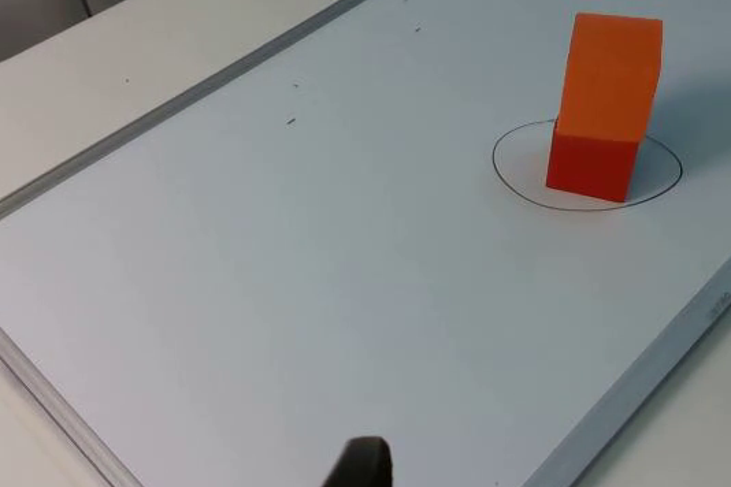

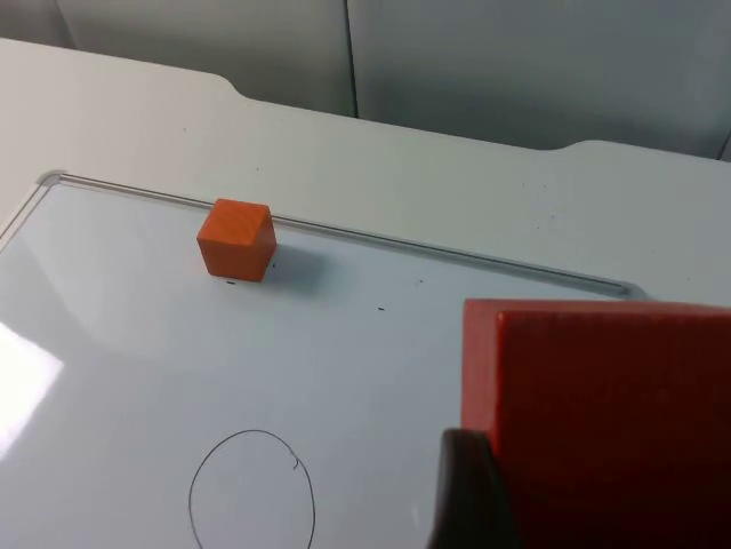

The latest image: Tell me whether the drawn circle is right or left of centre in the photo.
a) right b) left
b
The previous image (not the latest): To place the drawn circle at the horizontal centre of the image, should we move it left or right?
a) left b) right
a
